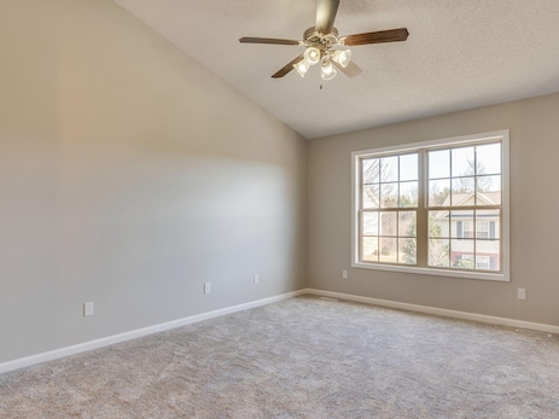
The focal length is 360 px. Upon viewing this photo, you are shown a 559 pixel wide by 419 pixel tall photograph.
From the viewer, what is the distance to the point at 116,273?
11.1 feet

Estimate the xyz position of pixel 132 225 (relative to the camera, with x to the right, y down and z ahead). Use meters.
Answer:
(-1.44, 0.16, 3.52)

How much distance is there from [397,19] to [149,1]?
2.22m

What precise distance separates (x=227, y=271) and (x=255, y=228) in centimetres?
71

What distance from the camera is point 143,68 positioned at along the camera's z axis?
3669mm

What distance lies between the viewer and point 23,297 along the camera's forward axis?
2.81 m

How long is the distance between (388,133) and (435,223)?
1.35 metres

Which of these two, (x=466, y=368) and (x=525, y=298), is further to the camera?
(x=525, y=298)

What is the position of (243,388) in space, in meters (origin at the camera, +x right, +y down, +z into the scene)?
(-0.25, 1.23, 2.45)

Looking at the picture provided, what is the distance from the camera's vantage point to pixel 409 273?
4719mm

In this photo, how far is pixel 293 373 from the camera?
2.69 m

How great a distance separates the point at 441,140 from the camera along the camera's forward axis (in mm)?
4525

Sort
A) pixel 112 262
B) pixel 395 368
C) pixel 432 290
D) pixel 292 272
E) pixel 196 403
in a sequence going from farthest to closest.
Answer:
pixel 292 272 → pixel 432 290 → pixel 112 262 → pixel 395 368 → pixel 196 403

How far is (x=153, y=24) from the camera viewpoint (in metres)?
3.69

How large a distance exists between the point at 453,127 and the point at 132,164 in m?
3.68

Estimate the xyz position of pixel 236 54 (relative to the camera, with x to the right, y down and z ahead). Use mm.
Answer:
(-469, -1635, 3931)

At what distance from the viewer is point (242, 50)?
12.6 ft

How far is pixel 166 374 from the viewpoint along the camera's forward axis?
2.65 meters

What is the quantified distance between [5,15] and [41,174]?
3.99 ft

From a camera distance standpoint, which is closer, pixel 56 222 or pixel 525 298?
pixel 56 222

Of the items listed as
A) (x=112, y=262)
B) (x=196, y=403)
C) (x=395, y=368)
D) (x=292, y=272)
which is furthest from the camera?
(x=292, y=272)

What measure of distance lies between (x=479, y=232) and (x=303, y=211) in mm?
2433

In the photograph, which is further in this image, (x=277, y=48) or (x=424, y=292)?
(x=424, y=292)
